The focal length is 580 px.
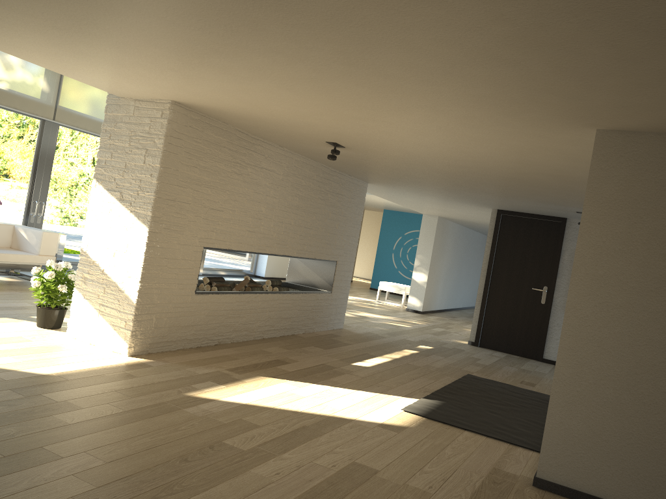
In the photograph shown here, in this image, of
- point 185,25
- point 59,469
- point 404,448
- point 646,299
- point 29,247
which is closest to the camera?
point 59,469

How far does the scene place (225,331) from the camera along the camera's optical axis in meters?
5.36

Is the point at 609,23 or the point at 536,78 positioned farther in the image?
the point at 536,78

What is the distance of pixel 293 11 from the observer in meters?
2.19

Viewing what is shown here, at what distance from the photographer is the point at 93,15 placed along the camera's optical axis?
2657mm

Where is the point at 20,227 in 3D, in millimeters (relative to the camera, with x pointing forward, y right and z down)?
(6888, -3732, -172)

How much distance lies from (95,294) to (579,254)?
3.51 m

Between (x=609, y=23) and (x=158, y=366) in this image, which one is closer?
(x=609, y=23)

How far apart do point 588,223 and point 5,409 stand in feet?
10.4

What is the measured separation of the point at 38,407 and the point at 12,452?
59 cm

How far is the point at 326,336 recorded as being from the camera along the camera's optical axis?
679 centimetres

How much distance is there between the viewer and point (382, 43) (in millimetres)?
2365

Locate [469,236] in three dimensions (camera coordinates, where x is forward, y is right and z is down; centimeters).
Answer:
(1365, 322, -14)

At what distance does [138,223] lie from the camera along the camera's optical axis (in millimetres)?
4370

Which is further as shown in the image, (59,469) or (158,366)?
(158,366)

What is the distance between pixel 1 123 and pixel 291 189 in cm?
414

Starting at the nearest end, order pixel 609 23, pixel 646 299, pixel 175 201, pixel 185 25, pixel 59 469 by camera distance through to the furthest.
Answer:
pixel 609 23
pixel 59 469
pixel 185 25
pixel 646 299
pixel 175 201

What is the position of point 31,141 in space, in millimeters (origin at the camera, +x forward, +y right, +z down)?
(7740, -4045, -1345)

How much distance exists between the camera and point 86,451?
2.59 metres

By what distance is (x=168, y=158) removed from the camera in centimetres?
439

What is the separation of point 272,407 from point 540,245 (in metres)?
5.34

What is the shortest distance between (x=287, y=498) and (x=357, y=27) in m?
1.97

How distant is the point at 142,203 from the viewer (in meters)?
4.36
